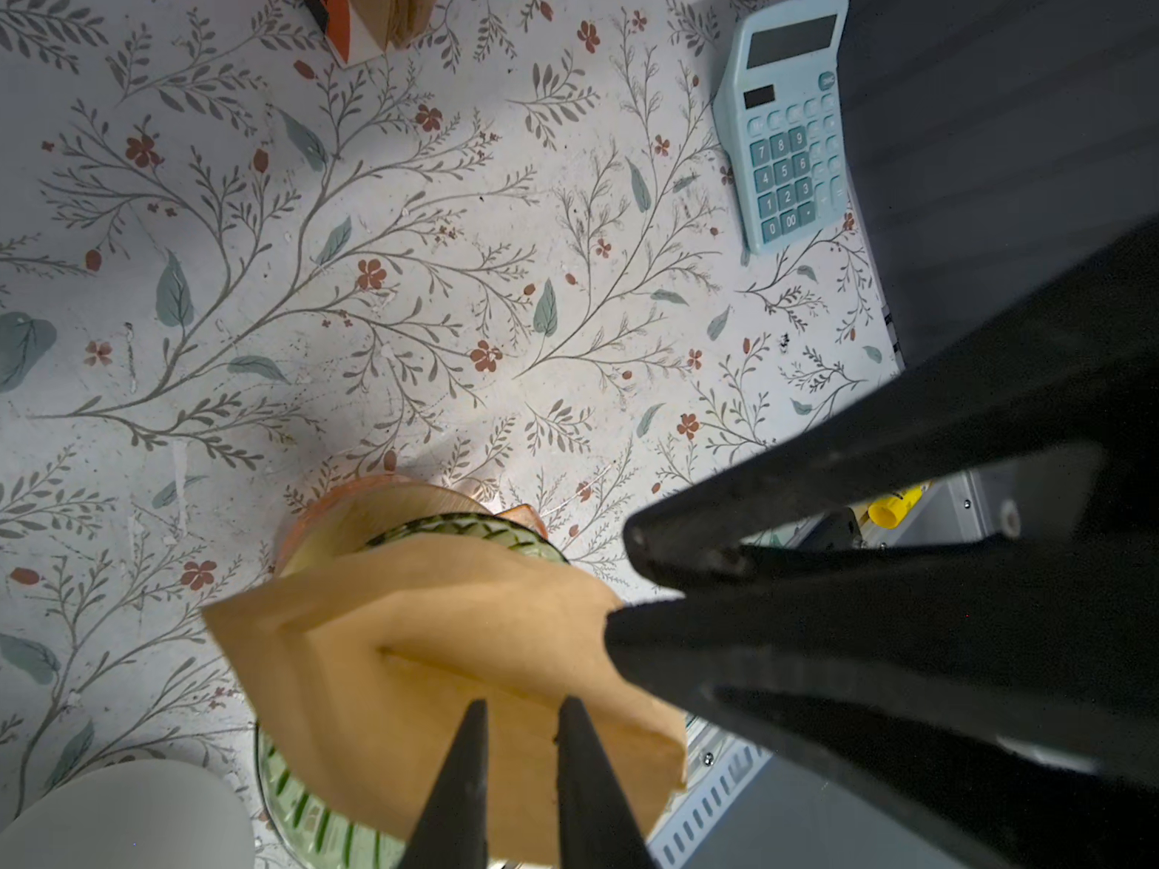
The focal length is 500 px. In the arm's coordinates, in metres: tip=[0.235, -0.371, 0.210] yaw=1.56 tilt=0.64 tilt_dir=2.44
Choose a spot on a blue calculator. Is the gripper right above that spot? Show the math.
Blue calculator: at (776, 103)
Going straight down, the gripper lands at: (361, 548)
Gap right in the image: about 0.281 m
Gap up in the image: about 0.284 m
Image right, in the arm's axes = (cos(yaw), sin(yaw)) = (cos(1.56), sin(1.56)) = (0.011, 1.000)
Image up, in the arm's axes = (-sin(yaw), cos(yaw)) = (-1.000, 0.011)
Move = gap right * image right + gap up * image up = 0.281 * (0.011, 1.000) + 0.284 * (-1.000, 0.011) = (-0.281, 0.284) m
Goal = tip + move = (0.235, -0.371) + (-0.281, 0.284) = (-0.046, -0.087) m
Distance to move = sqrt((-0.281)^2 + 0.284^2) = 0.400 m
Lined up (within 0.02 m)? 0.400 >= 0.02, so no
